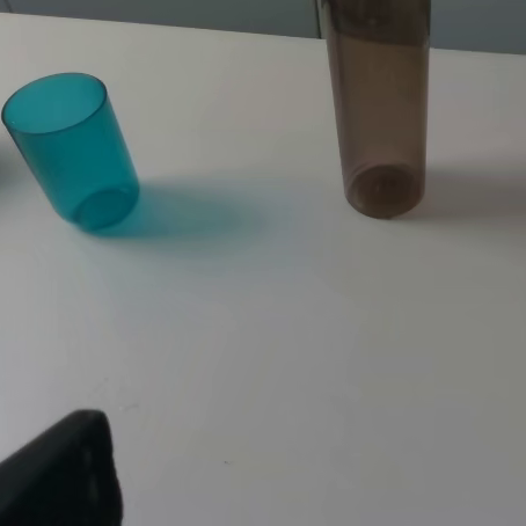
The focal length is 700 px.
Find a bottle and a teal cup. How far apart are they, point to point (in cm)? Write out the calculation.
Bottle: at (377, 92), depth ≈ 42.9 cm
Teal cup: at (73, 147), depth ≈ 46.2 cm
Difference in the image plane ≈ 19.9 cm
Depth difference = 46.2 − 42.9 = 3.3 cm
Distance = √(difference in the image plane² + depth difference²) = √(19.9² + 3.3²) = 20.2 cm
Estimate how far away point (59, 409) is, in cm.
42.5
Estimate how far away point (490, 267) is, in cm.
47.0
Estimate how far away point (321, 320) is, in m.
0.449
